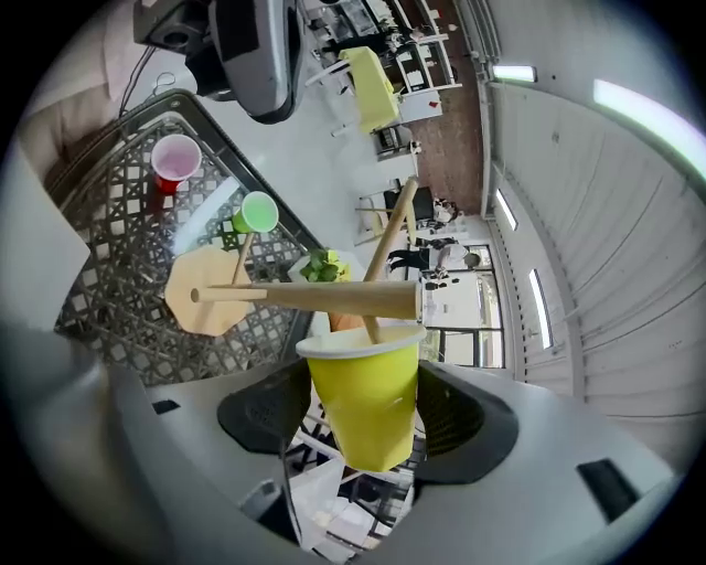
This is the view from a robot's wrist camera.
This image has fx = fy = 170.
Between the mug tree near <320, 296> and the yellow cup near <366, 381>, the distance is 0.060 m.
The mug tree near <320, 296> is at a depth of 0.106 m.
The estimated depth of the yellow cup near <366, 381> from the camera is 0.063 m.
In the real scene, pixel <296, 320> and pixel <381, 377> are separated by 0.417 m, point to point.
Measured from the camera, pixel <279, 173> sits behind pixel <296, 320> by 0.685 m.
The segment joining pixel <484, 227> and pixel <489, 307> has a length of 2.426 m.
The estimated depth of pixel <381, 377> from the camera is 0.064 m.
